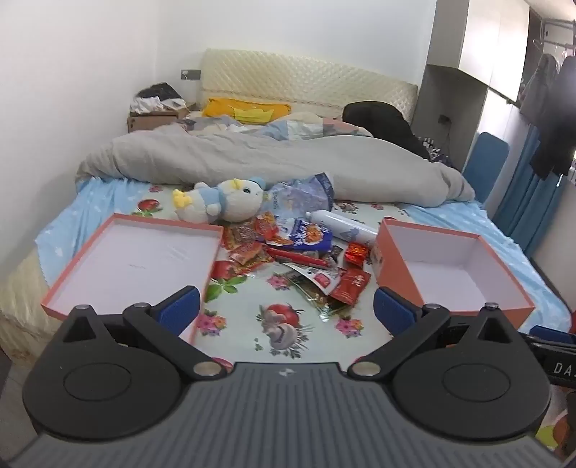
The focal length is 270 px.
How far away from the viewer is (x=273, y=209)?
74.7 cm

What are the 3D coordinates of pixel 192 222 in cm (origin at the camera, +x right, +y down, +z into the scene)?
(-23.5, -0.7, 64.0)

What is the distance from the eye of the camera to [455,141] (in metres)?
2.01

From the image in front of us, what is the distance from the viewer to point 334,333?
0.47m

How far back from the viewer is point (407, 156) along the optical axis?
1.18m

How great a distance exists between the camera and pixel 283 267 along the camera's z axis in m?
0.61

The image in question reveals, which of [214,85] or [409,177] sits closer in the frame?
[409,177]

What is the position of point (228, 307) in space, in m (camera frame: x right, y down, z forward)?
(-0.110, 0.155, 0.481)

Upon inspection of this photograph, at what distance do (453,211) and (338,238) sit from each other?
26.82 inches

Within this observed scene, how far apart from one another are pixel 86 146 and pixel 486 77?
2.86 meters

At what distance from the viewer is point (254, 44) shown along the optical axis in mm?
1841

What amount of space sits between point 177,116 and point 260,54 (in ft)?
2.68

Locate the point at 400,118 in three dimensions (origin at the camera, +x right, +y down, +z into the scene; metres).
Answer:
(0.654, -0.617, 1.378)

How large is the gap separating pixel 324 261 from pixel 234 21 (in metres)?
2.16

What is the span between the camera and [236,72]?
6.169ft

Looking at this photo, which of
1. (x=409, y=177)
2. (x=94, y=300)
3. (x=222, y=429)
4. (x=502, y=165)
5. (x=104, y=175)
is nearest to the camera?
(x=222, y=429)

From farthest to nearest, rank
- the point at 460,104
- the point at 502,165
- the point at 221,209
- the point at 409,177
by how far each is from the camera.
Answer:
the point at 460,104, the point at 502,165, the point at 409,177, the point at 221,209

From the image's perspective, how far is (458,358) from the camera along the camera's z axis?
5.5 cm

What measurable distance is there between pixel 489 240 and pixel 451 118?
170.9 cm

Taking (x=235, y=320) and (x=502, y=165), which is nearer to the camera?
(x=235, y=320)

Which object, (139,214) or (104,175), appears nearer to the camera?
(139,214)

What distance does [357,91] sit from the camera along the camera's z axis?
1996 millimetres

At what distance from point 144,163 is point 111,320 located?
2.857 feet
